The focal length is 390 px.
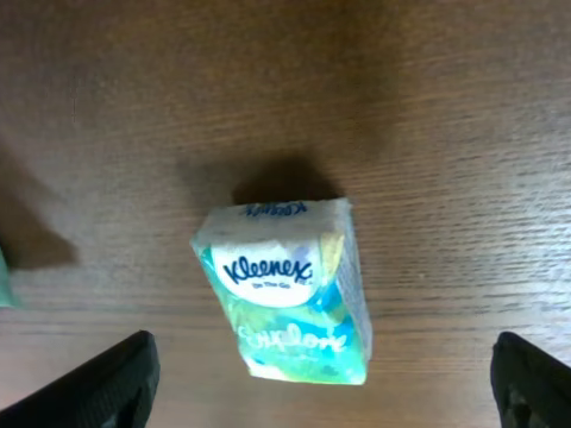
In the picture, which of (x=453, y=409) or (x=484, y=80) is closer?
(x=484, y=80)

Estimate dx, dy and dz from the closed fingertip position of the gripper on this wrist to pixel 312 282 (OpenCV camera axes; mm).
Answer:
(0, -14, 19)

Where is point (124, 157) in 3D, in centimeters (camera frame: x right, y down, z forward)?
(-6.2, -2.2, 15.6)

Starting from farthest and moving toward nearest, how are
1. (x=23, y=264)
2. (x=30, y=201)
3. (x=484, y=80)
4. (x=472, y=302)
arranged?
(x=23, y=264) → (x=30, y=201) → (x=472, y=302) → (x=484, y=80)

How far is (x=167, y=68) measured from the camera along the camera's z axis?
0.432 feet

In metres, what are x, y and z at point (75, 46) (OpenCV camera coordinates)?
(-0.071, -0.057, 0.136)

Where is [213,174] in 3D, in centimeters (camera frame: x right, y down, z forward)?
(-2.7, -1.5, 15.0)

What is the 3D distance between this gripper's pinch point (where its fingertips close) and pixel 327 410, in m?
0.142

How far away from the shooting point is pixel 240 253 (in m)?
0.118

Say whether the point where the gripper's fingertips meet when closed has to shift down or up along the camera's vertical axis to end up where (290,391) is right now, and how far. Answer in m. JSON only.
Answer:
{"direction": "down", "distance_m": 0.063}

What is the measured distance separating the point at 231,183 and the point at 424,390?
0.139 m

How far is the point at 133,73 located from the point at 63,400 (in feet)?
0.348

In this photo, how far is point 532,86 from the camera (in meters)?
0.106

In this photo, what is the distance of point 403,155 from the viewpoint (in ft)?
0.416

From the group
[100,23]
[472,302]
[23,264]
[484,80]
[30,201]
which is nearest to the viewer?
[484,80]

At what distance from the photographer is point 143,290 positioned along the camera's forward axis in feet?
0.640

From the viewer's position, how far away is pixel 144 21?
0.126 metres

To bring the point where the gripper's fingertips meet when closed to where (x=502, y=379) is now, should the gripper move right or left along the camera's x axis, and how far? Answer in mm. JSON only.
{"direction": "right", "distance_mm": 42}

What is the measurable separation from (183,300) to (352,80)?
13.1 cm

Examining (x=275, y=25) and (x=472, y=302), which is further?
(x=472, y=302)

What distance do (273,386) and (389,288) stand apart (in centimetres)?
9.8

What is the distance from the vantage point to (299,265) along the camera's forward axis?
11.2 centimetres

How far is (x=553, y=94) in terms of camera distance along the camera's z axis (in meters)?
0.106

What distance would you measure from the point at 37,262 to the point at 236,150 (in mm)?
131

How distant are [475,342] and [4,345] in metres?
0.276

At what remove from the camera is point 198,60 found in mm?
128
